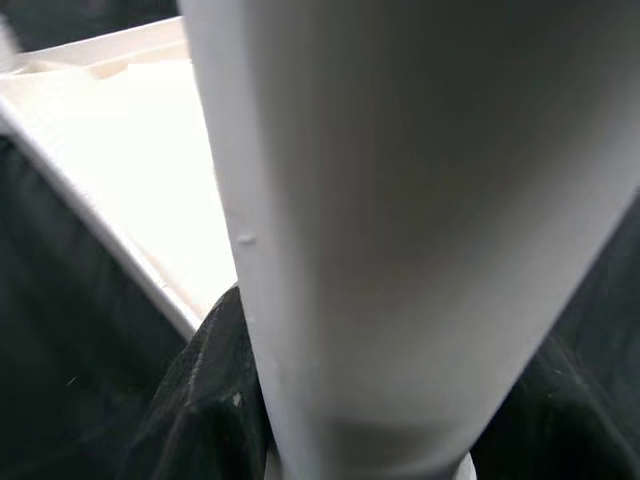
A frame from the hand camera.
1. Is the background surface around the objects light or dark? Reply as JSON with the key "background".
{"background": "dark"}
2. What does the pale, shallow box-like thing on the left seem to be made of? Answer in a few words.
Probably cardboard
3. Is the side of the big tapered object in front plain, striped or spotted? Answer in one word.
Plain
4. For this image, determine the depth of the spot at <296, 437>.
2.4 in, roughly.
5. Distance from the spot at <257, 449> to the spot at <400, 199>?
approx 1.7 in
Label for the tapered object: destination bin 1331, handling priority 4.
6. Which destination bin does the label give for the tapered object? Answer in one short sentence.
The label gives destination bin 1331.
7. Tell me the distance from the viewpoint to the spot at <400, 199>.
The depth is 1.9 in.
